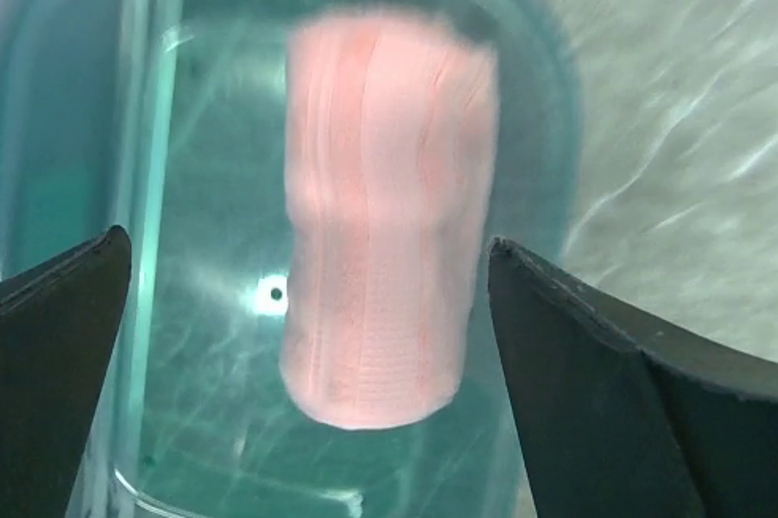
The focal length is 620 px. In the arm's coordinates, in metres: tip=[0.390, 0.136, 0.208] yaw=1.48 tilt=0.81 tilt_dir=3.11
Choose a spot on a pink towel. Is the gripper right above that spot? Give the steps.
Pink towel: at (392, 99)
Going straight down, the gripper lands at: (339, 198)
Gap right in the picture ≈ 0.021 m
Gap up in the picture ≈ 0.042 m
Picture right, in the arm's axes = (cos(yaw), sin(yaw)) = (cos(1.48), sin(1.48)) = (0.091, 0.996)
Picture up, in the arm's axes = (-sin(yaw), cos(yaw)) = (-0.996, 0.091)
Move = gap right · picture right + gap up · picture up = 0.021 · (0.091, 0.996) + 0.042 · (-0.996, 0.091) = (-0.040, 0.025) m
Goal = tip + move = (0.390, 0.136) + (-0.040, 0.025) = (0.350, 0.161) m
Length of the move = √((-0.040)² + 0.025²) = 0.047 m
Lined up (within 0.02 m)? 0.047 ≥ 0.02, so no
